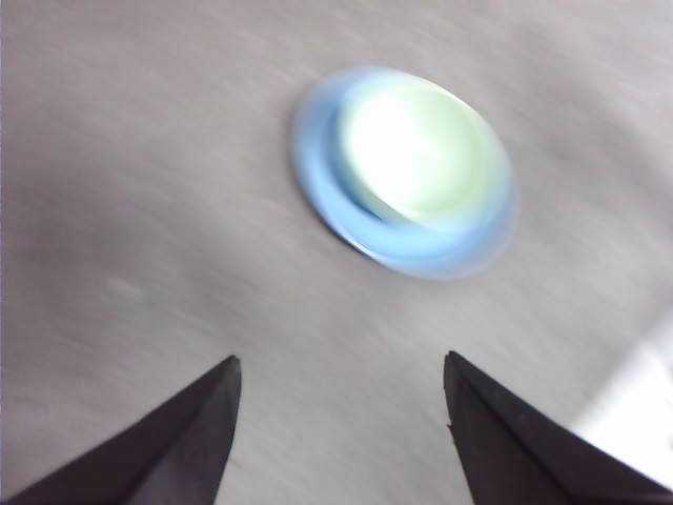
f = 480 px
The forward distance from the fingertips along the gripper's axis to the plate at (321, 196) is 27.4 centimeters.
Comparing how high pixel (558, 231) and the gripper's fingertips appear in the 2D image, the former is higher.
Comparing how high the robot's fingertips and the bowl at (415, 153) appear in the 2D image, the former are lower.
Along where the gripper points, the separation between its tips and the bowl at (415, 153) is 35.3 centimeters.
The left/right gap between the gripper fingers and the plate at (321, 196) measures 2.0 centimeters to the left.
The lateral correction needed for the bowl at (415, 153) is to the right.
